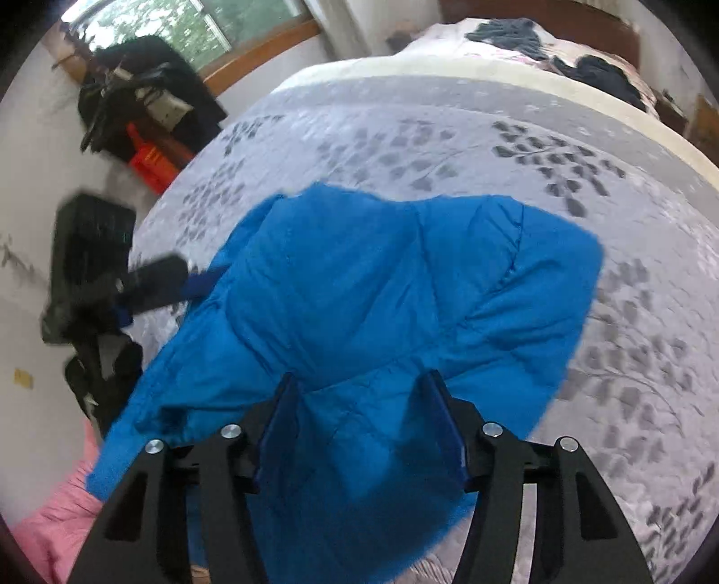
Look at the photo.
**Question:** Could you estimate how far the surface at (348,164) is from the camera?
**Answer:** 0.327 m

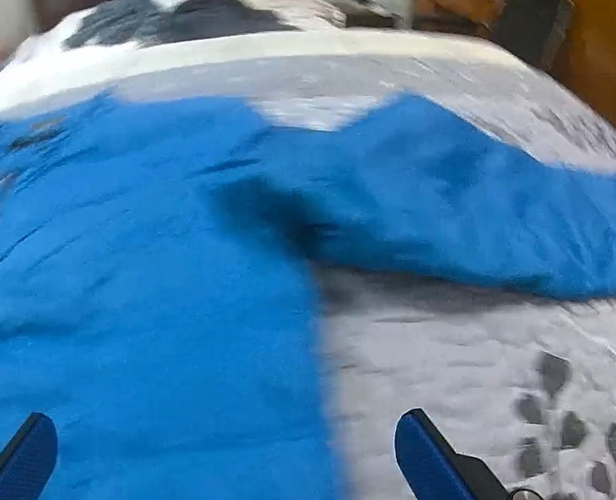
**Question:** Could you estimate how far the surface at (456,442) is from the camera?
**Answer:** 0.179 m

